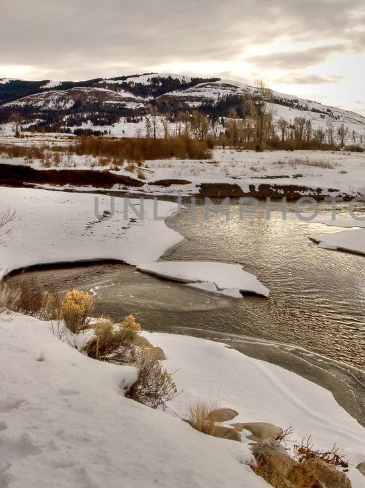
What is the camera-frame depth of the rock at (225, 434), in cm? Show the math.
Edges: (209, 433), (241, 439)
Real size parallel to the image plane: about 32.2 cm
Size in pixels = sqrt((241 - 209)^2 + (439 - 433)^2) = 33 px
Focal length: about 430 px
Distance from the camera = focal length * real size / size in pixels = 430 * 32.2 / 33 = 419.6 cm
